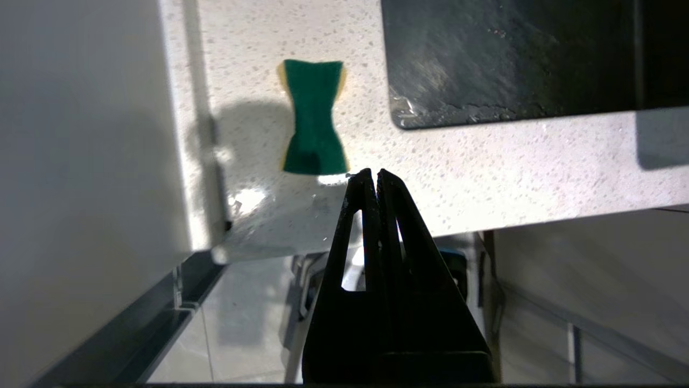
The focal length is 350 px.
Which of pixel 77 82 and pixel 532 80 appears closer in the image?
pixel 77 82

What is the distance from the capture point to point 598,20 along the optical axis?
22.76 inches

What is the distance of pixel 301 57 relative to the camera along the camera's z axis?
0.304 metres

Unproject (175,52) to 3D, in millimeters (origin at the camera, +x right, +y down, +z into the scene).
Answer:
(-123, -105, 252)

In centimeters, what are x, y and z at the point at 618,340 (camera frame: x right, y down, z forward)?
(54.8, 28.6, 69.1)

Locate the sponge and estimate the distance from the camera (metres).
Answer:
(314, 117), 0.307 metres

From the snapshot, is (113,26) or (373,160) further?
(373,160)

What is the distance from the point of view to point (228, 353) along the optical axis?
116.8 centimetres

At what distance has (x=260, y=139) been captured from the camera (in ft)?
0.991

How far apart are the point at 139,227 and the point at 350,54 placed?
0.725 ft

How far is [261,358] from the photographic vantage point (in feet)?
3.885

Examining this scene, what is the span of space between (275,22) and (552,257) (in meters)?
0.889

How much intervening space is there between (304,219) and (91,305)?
186 millimetres

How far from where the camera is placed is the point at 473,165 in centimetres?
32.5

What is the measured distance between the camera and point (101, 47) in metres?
0.169

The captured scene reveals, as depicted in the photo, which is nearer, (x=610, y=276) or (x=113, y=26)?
(x=113, y=26)

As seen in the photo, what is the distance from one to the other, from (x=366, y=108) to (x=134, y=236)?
210 mm

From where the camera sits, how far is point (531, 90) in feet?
1.860
